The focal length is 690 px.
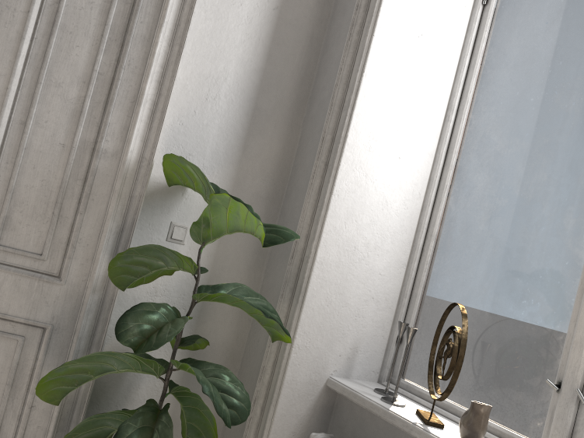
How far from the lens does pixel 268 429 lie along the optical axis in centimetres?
267

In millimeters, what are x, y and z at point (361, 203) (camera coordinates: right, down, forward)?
(281, -63, 2762)

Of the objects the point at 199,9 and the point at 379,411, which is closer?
the point at 379,411

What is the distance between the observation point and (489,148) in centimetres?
273

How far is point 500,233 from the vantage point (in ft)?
8.47

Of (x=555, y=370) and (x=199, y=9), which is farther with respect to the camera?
(x=199, y=9)

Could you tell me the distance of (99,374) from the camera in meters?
2.43

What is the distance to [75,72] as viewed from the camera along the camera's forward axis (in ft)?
8.67

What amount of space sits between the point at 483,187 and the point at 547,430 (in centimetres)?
96

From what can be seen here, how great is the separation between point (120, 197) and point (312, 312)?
0.86 meters

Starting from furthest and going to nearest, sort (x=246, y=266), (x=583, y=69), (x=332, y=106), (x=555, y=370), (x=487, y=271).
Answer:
(x=246, y=266) → (x=332, y=106) → (x=487, y=271) → (x=583, y=69) → (x=555, y=370)

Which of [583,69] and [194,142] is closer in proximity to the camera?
[583,69]

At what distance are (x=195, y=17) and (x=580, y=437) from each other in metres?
2.03

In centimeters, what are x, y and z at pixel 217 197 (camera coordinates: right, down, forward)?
(-25, -7, 228)

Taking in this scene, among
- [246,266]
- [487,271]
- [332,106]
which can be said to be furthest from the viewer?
[246,266]

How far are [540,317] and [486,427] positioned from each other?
1.40 feet

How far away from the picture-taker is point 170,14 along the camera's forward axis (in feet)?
8.73

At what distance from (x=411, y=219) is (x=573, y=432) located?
3.56ft

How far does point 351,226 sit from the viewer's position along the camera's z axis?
2749 millimetres

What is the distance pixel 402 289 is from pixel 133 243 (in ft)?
3.68

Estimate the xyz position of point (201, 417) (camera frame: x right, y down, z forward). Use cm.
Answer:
(-33, 73, 256)

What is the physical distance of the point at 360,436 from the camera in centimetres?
263

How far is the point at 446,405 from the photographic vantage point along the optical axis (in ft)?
8.48
